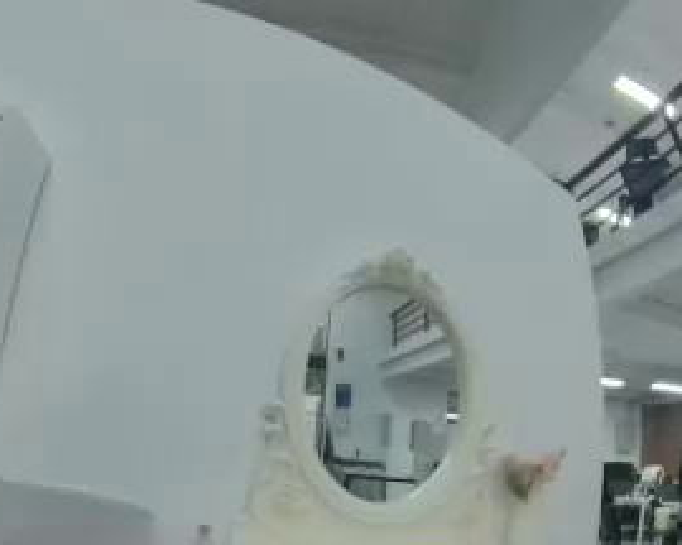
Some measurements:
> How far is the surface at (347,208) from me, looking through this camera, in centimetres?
120.4 centimetres
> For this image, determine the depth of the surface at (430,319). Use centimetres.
114.5 centimetres
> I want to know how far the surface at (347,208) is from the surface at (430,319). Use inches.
16.0 inches
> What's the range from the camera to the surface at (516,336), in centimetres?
117.8 centimetres
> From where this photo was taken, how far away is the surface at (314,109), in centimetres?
134.7 centimetres
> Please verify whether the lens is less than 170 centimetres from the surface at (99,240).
yes
